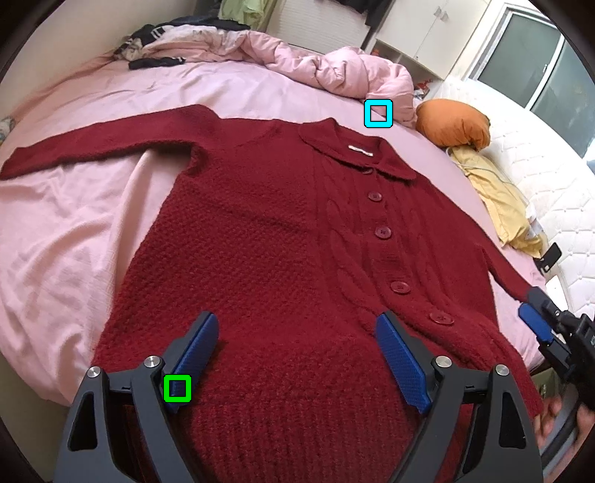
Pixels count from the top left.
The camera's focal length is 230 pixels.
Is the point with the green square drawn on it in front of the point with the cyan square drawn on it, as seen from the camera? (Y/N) Y
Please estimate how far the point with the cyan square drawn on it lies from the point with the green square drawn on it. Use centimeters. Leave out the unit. 97.7
